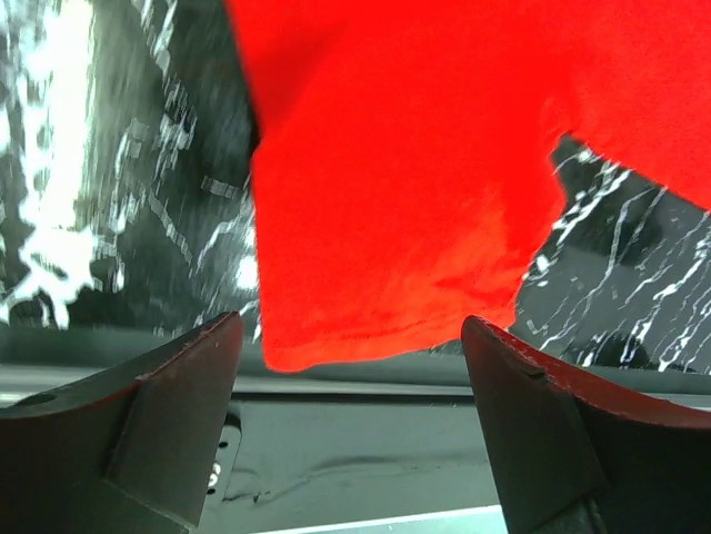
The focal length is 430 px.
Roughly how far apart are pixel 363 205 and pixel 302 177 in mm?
35

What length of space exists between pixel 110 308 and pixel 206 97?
10.8 centimetres

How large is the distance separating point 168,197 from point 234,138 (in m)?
0.039

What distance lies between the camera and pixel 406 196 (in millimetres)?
224

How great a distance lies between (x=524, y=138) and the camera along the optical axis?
0.761 feet

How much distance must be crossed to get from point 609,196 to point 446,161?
127mm

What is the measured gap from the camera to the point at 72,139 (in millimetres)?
167

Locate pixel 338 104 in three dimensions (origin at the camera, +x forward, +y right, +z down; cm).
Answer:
(19.2, -0.8, -7.4)

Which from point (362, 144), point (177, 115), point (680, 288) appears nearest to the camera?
point (177, 115)

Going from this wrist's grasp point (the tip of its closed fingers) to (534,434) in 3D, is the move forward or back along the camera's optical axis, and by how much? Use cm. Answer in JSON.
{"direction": "back", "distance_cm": 5.5}

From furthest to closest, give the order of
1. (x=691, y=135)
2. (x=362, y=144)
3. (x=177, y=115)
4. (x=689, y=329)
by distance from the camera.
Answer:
(x=689, y=329)
(x=691, y=135)
(x=362, y=144)
(x=177, y=115)

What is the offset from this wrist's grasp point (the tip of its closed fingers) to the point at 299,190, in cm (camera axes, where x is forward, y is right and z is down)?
(5.6, -2.5, -5.7)

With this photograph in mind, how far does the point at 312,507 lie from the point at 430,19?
12.48 inches

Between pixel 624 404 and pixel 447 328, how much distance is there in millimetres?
200

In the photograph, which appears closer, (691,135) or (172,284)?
(172,284)

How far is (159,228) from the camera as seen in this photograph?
194 mm

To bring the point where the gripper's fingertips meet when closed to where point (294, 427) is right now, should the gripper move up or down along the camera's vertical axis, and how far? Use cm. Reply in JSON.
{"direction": "down", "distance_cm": 8.1}

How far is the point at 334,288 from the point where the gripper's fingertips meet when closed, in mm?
88

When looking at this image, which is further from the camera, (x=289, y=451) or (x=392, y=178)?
(x=289, y=451)

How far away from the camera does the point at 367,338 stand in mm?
258

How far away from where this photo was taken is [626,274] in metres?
0.317

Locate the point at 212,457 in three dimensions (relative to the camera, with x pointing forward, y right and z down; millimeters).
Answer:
(125, -42, 54)

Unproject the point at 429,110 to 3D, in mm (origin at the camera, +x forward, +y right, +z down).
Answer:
(207, 35, -77)

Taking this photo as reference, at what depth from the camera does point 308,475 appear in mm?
298

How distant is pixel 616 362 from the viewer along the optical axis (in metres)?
0.367

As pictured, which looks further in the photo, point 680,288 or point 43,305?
point 680,288

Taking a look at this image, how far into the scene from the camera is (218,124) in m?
0.182
